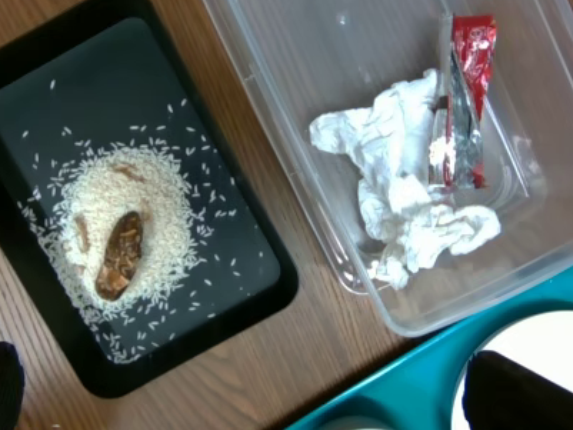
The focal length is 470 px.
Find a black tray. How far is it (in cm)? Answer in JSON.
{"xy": [99, 52], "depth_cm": 37.1}
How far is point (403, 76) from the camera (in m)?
0.38
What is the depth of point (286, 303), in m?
0.38
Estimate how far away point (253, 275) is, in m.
0.39
